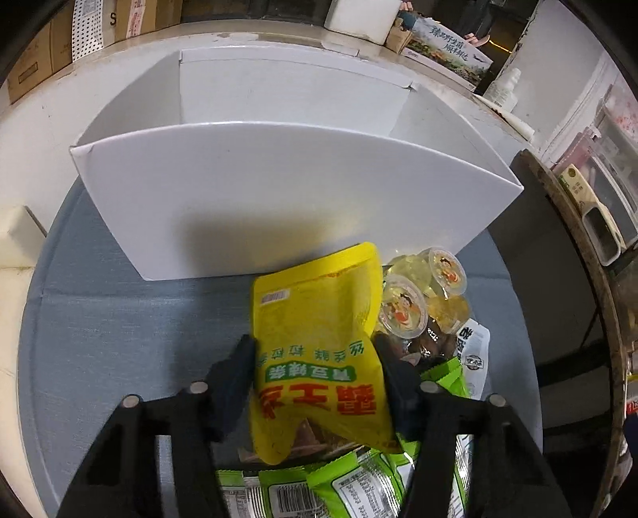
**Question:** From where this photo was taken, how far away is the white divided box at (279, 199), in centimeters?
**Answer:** 11.2

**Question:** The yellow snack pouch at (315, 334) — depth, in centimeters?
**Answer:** 11.1

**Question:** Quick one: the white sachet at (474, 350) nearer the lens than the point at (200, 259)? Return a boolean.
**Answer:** false

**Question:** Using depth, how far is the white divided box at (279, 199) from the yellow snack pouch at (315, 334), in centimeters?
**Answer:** 6.6

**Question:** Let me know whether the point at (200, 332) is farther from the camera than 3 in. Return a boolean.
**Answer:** true

